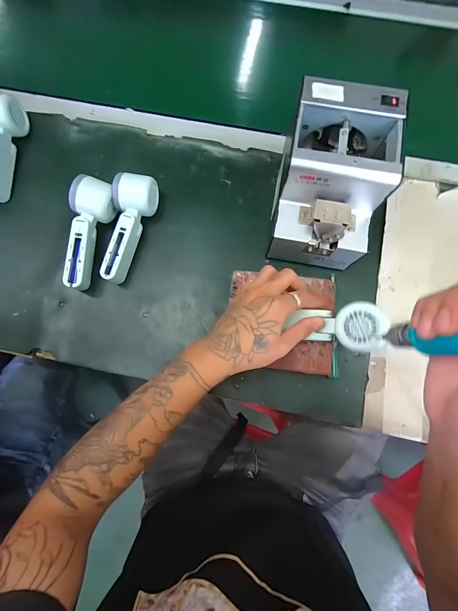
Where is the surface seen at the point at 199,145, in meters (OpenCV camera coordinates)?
(-0.050, -0.275, 0.477)

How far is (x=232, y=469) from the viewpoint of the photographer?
49.0cm

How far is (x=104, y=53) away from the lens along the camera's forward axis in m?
1.565

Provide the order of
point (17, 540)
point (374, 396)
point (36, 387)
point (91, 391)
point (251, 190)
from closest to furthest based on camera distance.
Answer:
point (17, 540), point (374, 396), point (251, 190), point (36, 387), point (91, 391)

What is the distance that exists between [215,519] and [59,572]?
0.263 metres

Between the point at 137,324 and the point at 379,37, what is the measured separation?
1985mm

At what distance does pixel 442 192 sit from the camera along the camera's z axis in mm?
457

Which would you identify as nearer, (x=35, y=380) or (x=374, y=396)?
(x=374, y=396)

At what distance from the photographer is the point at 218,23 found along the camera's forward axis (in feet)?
5.555

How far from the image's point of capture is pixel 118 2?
1435 mm

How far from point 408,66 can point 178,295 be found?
1.949m

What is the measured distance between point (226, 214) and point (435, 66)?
1804mm

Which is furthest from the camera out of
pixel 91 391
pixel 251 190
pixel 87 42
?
pixel 87 42

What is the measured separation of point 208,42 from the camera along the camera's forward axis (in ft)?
5.781

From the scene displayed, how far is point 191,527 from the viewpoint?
42.5 cm

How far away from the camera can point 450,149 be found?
1.586m

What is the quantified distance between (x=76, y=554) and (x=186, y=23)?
2.341 meters

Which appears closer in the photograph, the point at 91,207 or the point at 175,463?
the point at 91,207

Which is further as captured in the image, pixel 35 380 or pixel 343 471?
pixel 35 380

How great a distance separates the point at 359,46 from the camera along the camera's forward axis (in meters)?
1.494

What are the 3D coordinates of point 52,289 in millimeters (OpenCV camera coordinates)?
(-277, -25, 436)

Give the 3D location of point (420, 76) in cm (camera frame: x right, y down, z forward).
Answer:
(102.2, -122.3, 148.5)

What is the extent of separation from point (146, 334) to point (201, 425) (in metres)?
0.239
